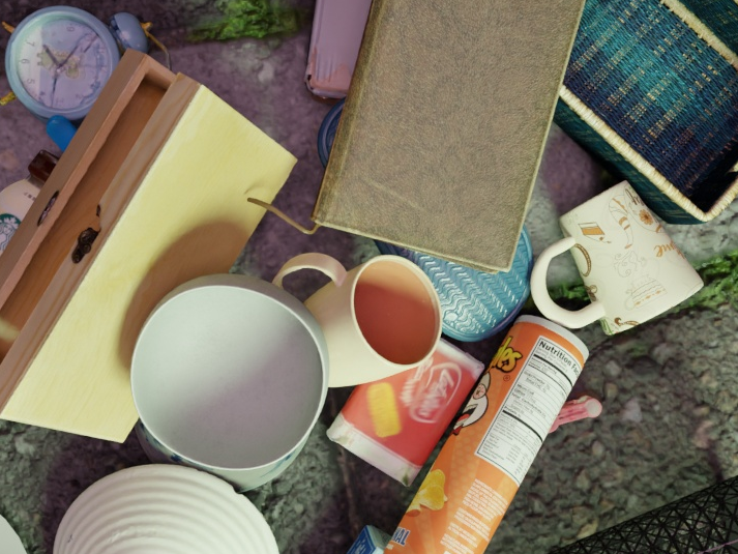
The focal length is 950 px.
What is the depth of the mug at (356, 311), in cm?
69.1
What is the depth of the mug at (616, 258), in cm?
72.4
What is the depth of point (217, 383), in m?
0.622
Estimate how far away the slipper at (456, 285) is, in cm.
71.9
